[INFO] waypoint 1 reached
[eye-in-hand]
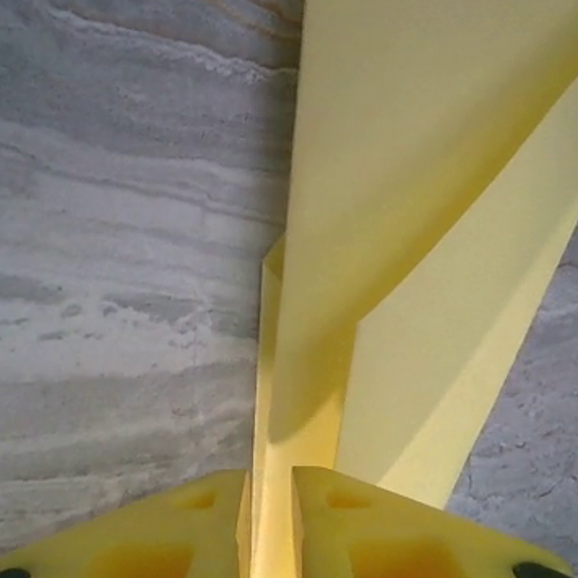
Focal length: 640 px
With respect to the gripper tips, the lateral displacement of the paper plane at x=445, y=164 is 32 millimetres right.
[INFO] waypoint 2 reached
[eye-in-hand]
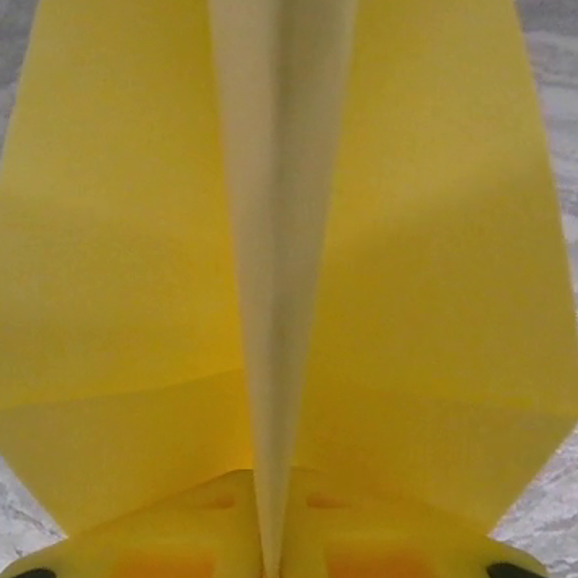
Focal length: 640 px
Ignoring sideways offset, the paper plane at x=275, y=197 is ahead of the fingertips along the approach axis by 20 millimetres.
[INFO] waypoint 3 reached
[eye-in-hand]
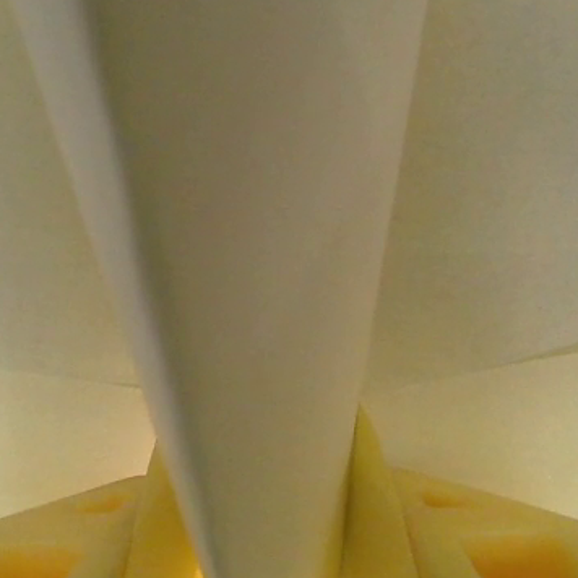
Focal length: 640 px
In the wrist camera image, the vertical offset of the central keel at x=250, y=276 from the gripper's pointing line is 35 millimetres up.
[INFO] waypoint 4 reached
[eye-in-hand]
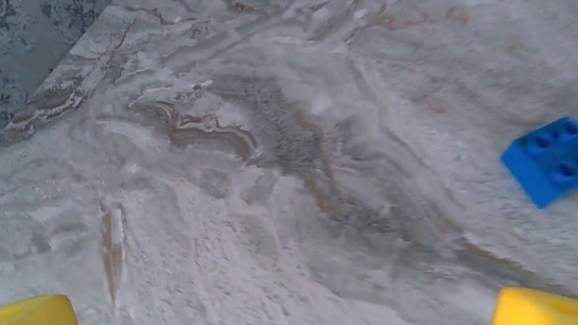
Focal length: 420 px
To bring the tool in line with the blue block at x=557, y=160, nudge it right.
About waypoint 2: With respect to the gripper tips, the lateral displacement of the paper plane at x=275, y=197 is 1 millimetre right.
